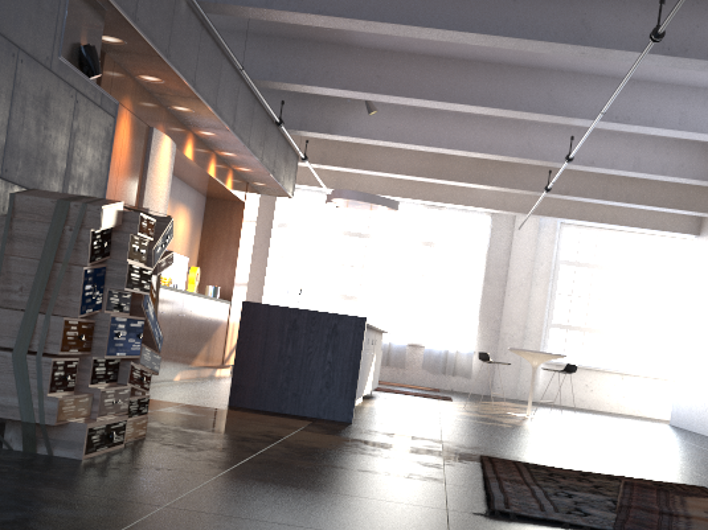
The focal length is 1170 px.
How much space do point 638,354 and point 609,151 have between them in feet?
30.8

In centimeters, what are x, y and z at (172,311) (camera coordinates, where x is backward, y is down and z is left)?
(-1273, 51, 197)

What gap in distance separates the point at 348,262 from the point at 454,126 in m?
8.93

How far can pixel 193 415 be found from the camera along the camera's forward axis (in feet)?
29.2

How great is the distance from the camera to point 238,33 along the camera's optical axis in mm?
13191

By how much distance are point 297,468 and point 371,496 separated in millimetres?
838

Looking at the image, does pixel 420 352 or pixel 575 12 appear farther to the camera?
pixel 420 352

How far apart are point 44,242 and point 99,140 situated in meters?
2.29

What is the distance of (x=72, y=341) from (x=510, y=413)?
12075 mm

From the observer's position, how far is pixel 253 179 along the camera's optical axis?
52.0 feet

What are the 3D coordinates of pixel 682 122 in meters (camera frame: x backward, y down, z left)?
(-12.78, -1.54, -3.55)

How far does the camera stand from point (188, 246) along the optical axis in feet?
51.2

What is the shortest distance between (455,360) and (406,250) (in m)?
2.49

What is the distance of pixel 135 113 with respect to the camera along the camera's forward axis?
1035 cm

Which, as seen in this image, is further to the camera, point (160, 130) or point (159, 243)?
point (160, 130)

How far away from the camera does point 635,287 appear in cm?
2423

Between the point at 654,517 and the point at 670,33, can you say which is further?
the point at 670,33

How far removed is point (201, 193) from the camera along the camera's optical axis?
52.2 ft

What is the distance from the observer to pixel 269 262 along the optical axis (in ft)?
71.5

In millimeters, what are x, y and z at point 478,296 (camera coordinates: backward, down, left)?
(-24246, 663, -2575)

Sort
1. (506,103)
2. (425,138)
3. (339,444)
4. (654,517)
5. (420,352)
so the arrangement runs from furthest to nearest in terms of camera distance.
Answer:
1. (420,352)
2. (425,138)
3. (506,103)
4. (339,444)
5. (654,517)

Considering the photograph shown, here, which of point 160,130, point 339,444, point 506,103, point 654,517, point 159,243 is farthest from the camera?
point 506,103

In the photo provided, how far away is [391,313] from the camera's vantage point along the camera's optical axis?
24092mm
